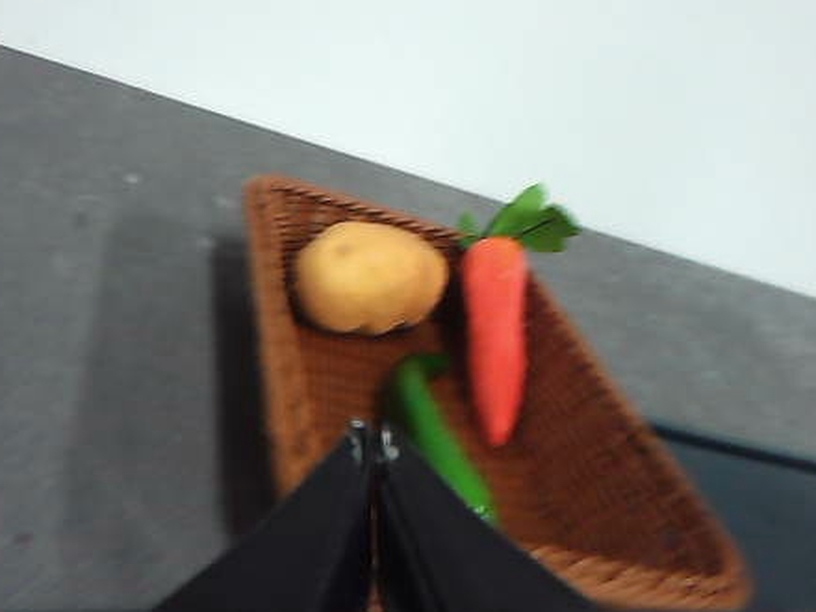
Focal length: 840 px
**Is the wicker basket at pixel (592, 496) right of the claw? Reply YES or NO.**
YES.

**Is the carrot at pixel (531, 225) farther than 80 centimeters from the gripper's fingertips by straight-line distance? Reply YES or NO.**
NO.

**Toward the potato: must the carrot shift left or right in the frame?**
Left.

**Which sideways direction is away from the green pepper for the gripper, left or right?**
Left.

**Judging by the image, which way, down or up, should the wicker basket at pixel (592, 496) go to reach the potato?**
Up.

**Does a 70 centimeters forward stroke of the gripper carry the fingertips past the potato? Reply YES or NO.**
YES.

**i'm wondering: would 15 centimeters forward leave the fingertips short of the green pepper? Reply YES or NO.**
YES.

